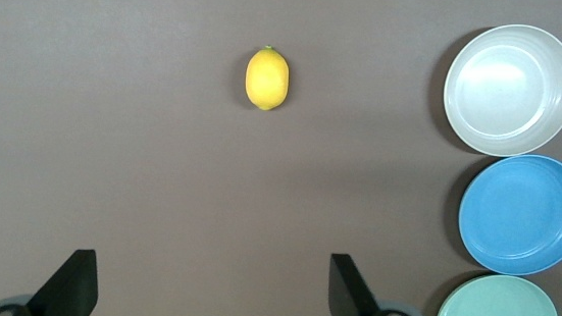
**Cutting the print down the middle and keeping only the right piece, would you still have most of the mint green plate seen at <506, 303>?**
Yes

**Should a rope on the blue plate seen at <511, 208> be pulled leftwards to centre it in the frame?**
Yes

